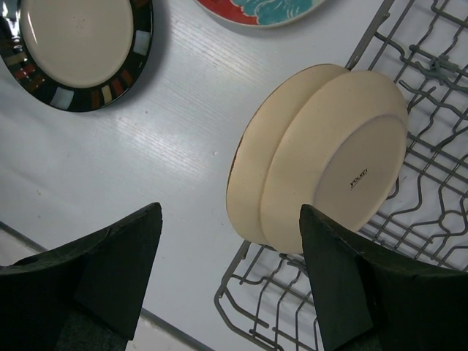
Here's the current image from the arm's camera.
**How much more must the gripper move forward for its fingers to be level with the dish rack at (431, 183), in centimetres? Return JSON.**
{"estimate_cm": 13.5}

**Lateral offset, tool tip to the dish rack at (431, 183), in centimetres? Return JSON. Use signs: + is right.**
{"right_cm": 23.9}

